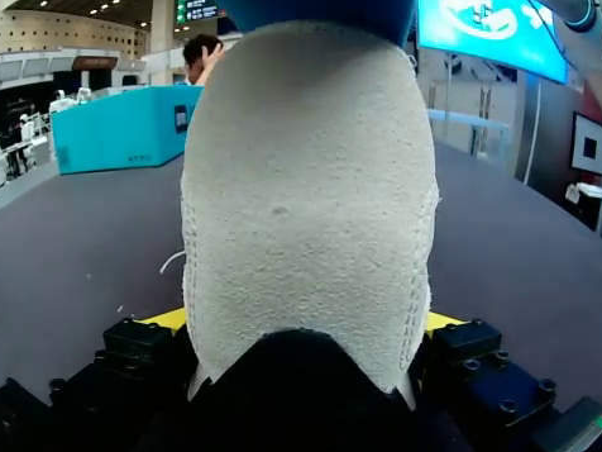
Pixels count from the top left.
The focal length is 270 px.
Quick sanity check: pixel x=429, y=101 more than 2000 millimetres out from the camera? Yes.
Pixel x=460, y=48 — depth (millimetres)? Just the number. 1032
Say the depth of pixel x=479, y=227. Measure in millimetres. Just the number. 225
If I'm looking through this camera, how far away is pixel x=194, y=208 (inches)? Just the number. 2.4
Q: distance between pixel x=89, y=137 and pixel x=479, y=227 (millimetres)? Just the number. 627
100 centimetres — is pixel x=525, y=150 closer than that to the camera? No.
